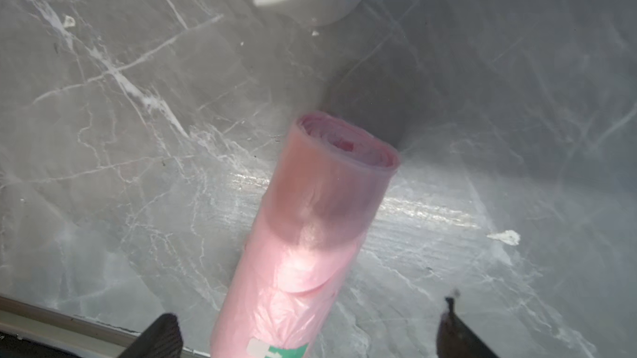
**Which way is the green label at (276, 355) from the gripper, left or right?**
My answer: left.

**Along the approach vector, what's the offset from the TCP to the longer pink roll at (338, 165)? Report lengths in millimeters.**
33 mm from the fingertips.

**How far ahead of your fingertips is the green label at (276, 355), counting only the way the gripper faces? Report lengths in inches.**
1.0 in or so.

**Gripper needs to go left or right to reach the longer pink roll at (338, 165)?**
I'm going with right.

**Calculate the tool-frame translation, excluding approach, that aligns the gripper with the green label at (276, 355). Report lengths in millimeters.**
The alignment correction needed for the green label at (276, 355) in the gripper frame is 14 mm left and 50 mm down.

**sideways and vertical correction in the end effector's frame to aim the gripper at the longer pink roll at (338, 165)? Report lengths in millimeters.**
Move the gripper 10 mm right and 35 mm up.

